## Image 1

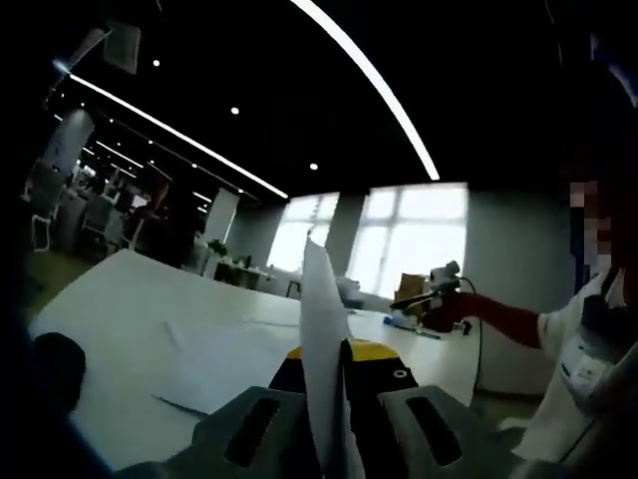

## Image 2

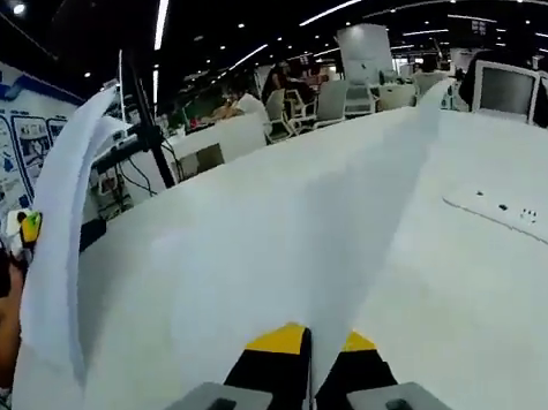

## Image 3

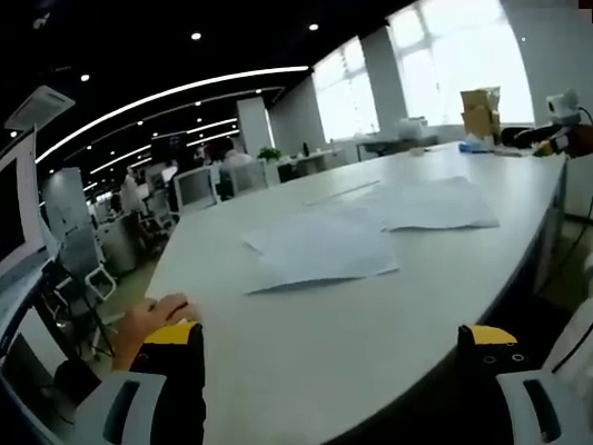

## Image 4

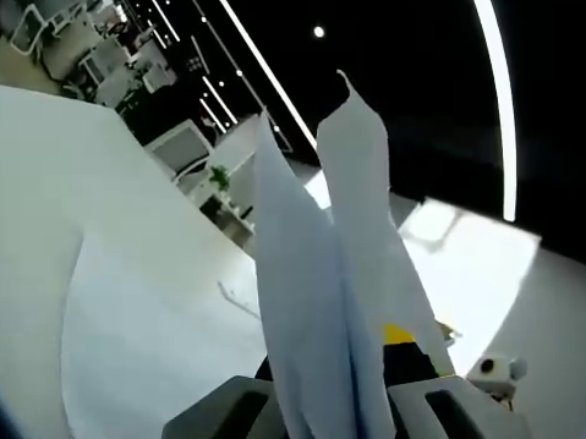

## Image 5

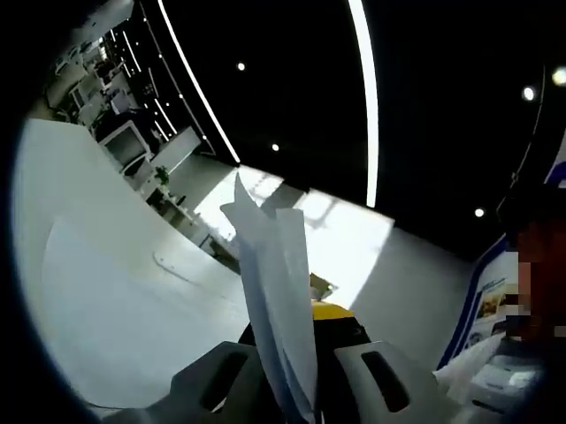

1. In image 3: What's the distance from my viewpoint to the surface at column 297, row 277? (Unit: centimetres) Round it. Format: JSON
{"value_cm": 32}
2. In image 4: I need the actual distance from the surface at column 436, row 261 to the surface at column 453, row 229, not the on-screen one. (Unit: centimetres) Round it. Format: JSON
{"value_cm": 50}
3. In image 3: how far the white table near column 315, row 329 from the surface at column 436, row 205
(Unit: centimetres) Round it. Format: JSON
{"value_cm": 39}
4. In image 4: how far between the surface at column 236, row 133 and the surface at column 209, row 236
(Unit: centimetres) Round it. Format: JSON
{"value_cm": 526}
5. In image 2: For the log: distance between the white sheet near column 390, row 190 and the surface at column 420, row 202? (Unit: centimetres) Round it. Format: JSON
{"value_cm": 4}
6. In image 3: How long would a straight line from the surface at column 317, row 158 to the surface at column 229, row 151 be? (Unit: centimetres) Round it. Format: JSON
{"value_cm": 152}
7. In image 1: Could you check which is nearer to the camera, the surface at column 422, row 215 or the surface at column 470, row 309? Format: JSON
{"value": "surface at column 470, row 309"}
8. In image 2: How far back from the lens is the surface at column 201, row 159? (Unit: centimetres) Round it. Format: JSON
{"value_cm": 199}
